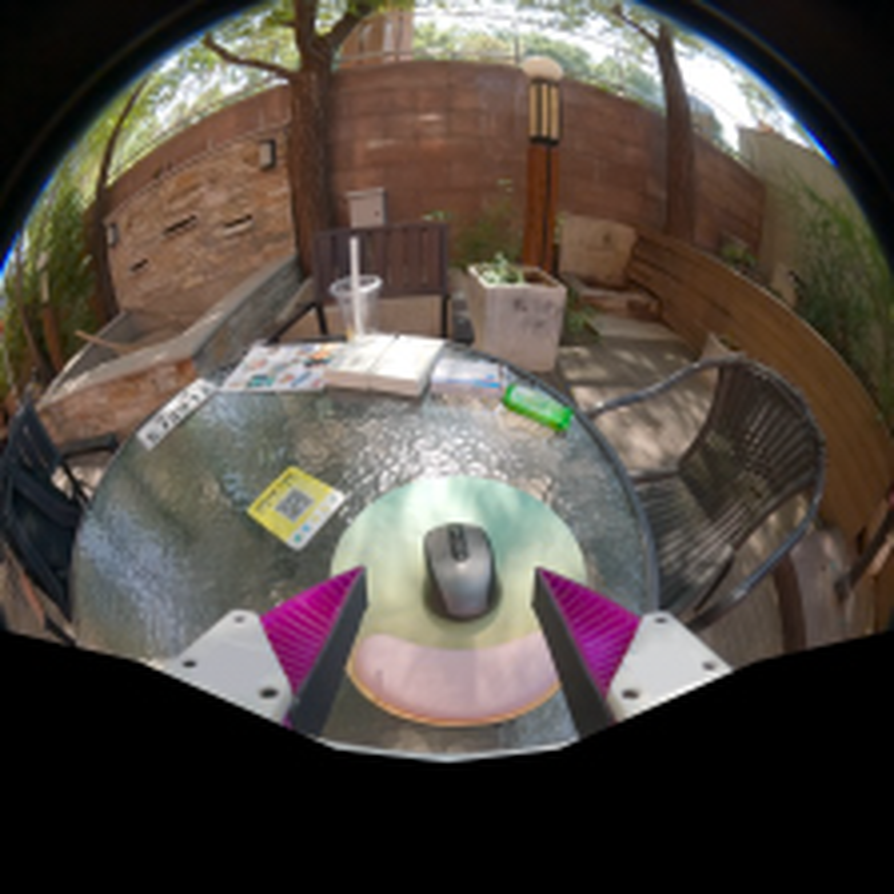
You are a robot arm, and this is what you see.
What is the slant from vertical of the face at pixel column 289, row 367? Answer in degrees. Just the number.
89
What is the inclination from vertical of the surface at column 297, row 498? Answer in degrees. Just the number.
90
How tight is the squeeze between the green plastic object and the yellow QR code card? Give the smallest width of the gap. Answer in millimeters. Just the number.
237
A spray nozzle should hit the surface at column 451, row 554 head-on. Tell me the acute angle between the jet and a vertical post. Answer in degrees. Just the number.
14
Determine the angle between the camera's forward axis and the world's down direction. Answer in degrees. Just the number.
46
